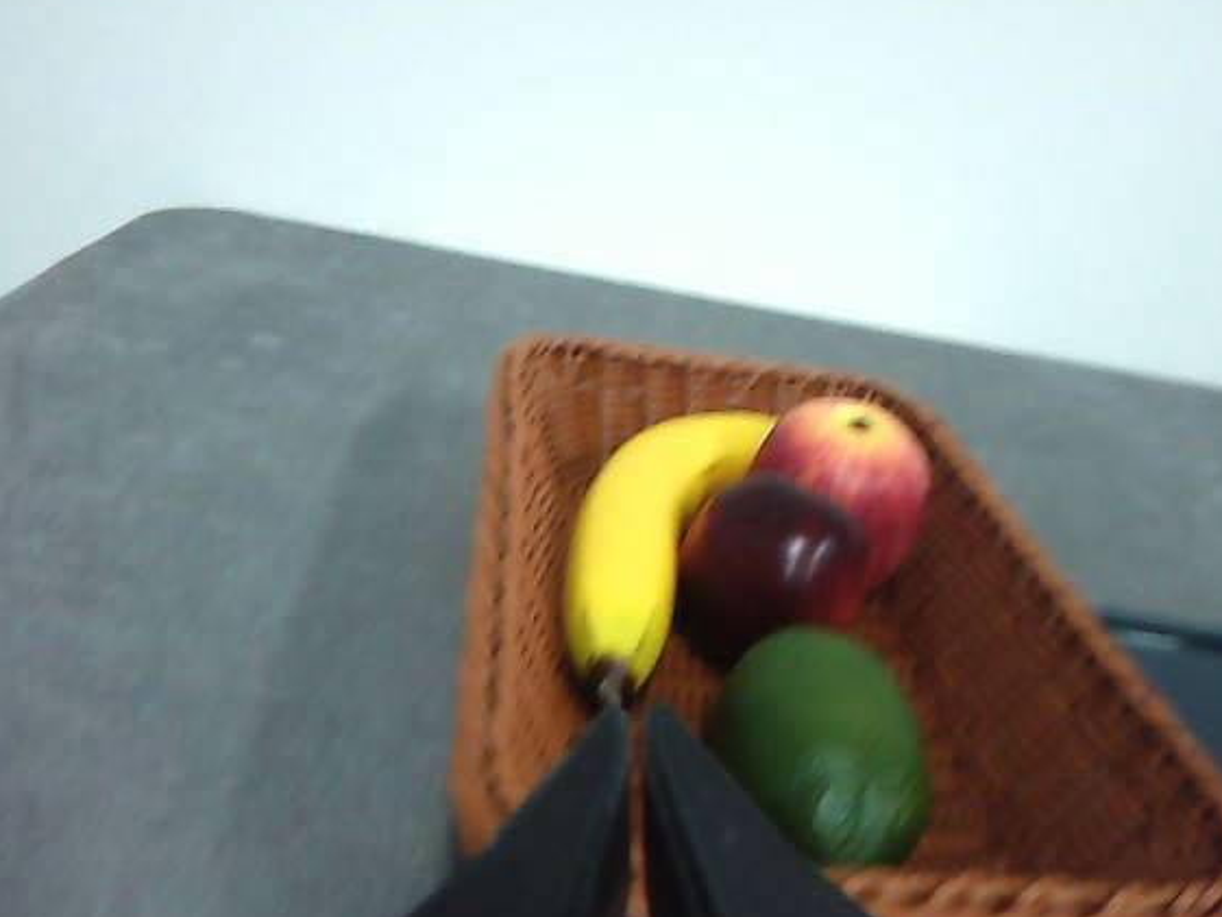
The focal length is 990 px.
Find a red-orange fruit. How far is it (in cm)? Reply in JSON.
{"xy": [859, 465], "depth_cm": 35.3}
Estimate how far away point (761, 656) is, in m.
0.274
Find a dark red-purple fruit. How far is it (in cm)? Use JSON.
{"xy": [774, 563], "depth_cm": 31.0}
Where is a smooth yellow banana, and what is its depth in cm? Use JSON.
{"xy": [632, 534], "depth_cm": 32.5}
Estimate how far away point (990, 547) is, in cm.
35.5
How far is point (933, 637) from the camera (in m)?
0.357
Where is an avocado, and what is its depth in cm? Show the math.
Pixel: (822, 743)
Edges: (749, 648), (916, 843)
Size in the image = √((916 − 749)² + (843 − 648)²) = 257 px
Physical size ≈ 6.6 cm
Distance from the camera = focal length × physical size ÷ size in the image = 990 × 6.6 ÷ 257 = 25.4 cm
